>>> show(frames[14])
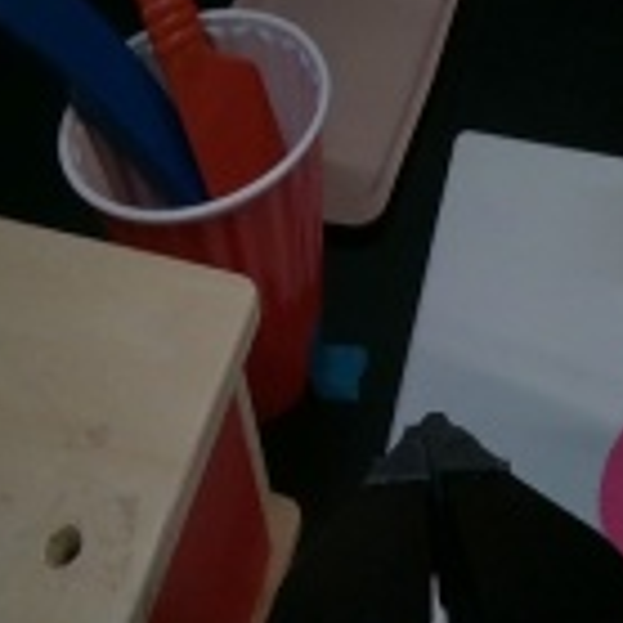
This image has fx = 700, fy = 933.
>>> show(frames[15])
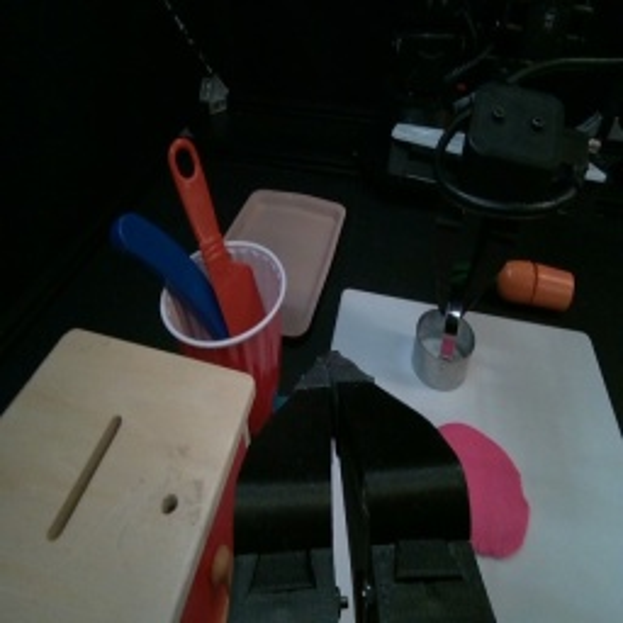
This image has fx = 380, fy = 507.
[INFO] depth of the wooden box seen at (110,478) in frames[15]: 209 millimeters.
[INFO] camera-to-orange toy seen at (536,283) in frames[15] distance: 409 millimeters.
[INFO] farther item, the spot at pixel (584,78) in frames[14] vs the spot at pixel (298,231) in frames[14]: The spot at pixel (584,78) in frames[14].
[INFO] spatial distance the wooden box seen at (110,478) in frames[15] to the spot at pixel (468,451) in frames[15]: 275 millimeters.
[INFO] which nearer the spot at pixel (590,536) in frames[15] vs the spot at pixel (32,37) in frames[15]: The spot at pixel (590,536) in frames[15].
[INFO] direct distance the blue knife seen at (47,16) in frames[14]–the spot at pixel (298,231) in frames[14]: 100 millimeters.
